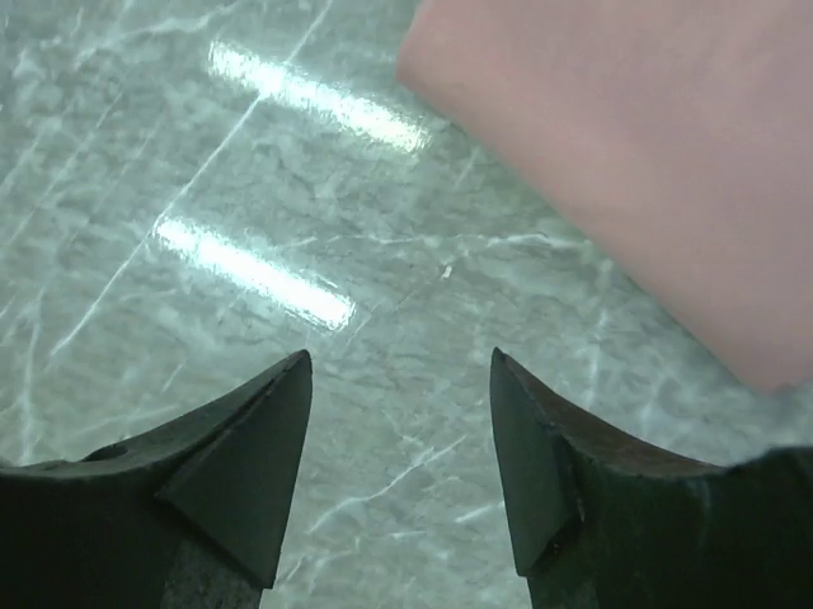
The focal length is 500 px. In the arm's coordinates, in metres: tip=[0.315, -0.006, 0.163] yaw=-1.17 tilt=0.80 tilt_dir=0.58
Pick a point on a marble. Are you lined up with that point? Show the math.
Marble: at (230, 197)
Where the gripper would land, going straight down: (455, 310)
Error right in the picture: about -0.142 m
Error up in the picture: about 0.069 m
Picture right, in the arm's axes = (cos(yaw), sin(yaw)) = (cos(-1.17), sin(-1.17)) = (0.390, -0.921)
Picture up, in the arm's axes = (-sin(yaw), cos(yaw)) = (0.921, 0.390)
Move = error right * picture right + error up * picture up = -0.142 * (0.390, -0.921) + 0.069 * (0.921, 0.390) = (0.008, 0.158) m
Target = tip + move = (0.315, -0.006) + (0.008, 0.158) = (0.323, 0.152) m
Length of the move = sqrt(0.008^2 + 0.158^2) = 0.158 m
Lined up (within 0.02 m)? 0.158 >= 0.02, so no
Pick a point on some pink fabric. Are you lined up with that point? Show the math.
Pink fabric: at (656, 117)
Where the gripper would land, going straight down: (455, 310)
Error right in the picture: about 0.097 m
Error up in the picture: about 0.097 m
Picture right, in the arm's axes = (cos(yaw), sin(yaw)) = (cos(-1.17), sin(-1.17)) = (0.390, -0.921)
Picture up, in the arm's axes = (-sin(yaw), cos(yaw)) = (0.921, 0.390)
Move = error right * picture right + error up * picture up = 0.097 * (0.390, -0.921) + 0.097 * (0.921, 0.390) = (0.127, -0.052) m
Target = tip + move = (0.315, -0.006) + (0.127, -0.052) = (0.442, -0.058) m
Length of the move = sqrt(0.127^2 + (-0.052)^2) = 0.137 m
Lined up (within 0.02 m)? 0.137 >= 0.02, so no
